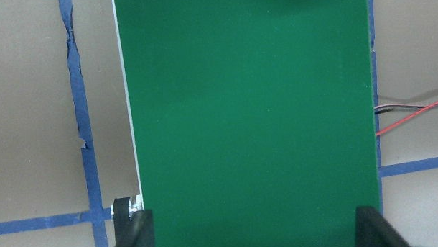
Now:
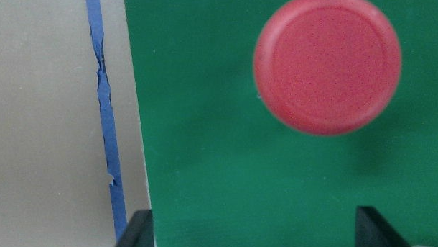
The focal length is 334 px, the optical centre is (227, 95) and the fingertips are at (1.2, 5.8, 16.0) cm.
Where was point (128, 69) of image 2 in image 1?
[99, 39]
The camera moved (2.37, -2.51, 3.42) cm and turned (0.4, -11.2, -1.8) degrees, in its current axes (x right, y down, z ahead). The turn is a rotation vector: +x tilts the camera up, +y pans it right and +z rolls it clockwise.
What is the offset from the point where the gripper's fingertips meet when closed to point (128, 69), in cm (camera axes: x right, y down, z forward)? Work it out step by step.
Match in image 1: (99, 39)
Lens distortion: small
With the camera's turn undone = (99, 39) rotated by (-0.4, 11.2, 1.8) degrees = (171, 41)
Disparity in x = 171 - 128 = 43 px
Pixels from centre = 171 - 227 = -56 px
Depth = (focal length * move right - pixels from centre * move ahead) / disparity = (334 * 2.37 - (-56) * 3.42) / 43 = (791.58 - (-191.52)) / 43 = 983.1 / 43 = 22.9 cm
Right of the camera = (x - centre x) * depth / focal length = (128 - 227) * 22.9 / 334 = -6.8 cm
Down from the camera = (y - centre y) * depth / focal length = (69 - 95) * 22.9 / 334 = -1.8 cm
From the fingertips = (right, down, depth) - fingertips = (-6.8, -1.8, 22.9) - (1.2, 5.8, 16.0) = (-8.0, -7.6, 6.9) cm
Between the fingers? no
